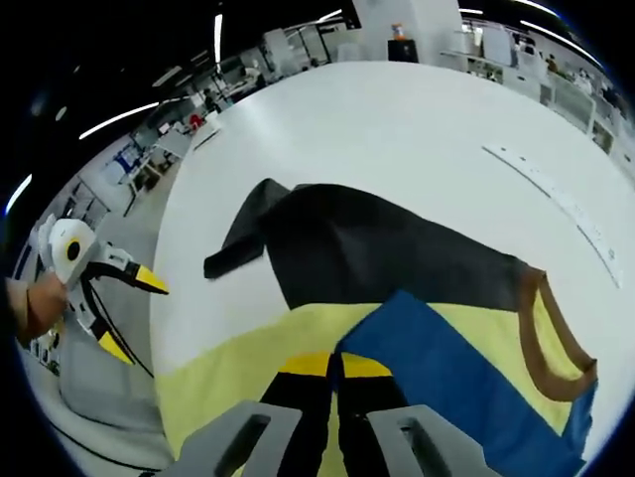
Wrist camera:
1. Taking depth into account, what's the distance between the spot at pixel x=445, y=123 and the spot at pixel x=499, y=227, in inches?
Around 9.2 inches.
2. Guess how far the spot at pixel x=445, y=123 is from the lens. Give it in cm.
The spot at pixel x=445, y=123 sits about 27.0 centimetres away.
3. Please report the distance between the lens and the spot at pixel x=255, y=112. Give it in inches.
The camera is 25.5 inches from the spot at pixel x=255, y=112.
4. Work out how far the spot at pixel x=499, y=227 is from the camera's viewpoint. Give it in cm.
I'd say 15.6 centimetres.
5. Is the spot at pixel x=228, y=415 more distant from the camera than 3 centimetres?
yes
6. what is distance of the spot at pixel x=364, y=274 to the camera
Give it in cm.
The spot at pixel x=364, y=274 sits about 16.7 centimetres away.
